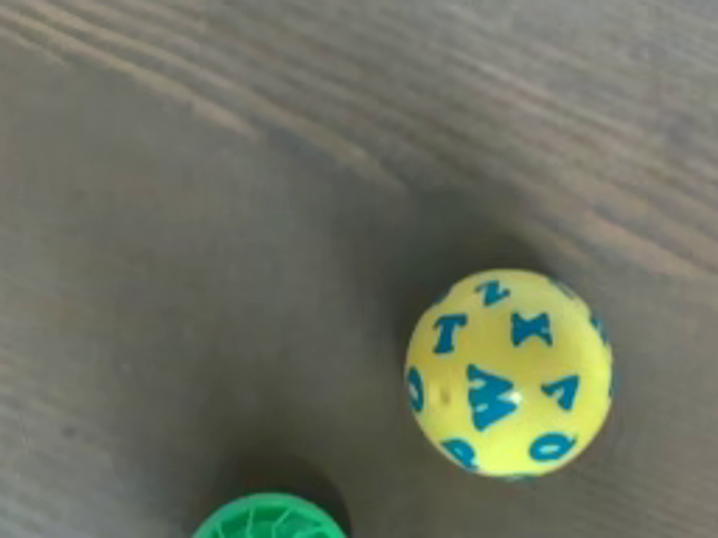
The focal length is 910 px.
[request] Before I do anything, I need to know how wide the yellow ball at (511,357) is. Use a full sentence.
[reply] The width of the yellow ball at (511,357) is 6.0 centimetres.
